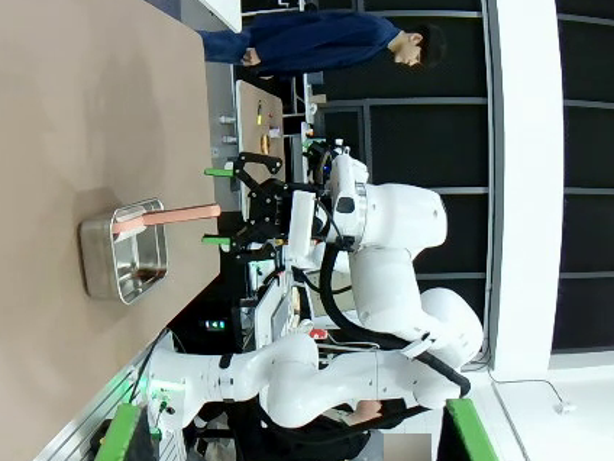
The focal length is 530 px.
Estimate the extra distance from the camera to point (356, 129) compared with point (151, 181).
about 3.47 m

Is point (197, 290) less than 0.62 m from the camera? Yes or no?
no

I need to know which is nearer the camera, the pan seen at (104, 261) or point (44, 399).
point (44, 399)

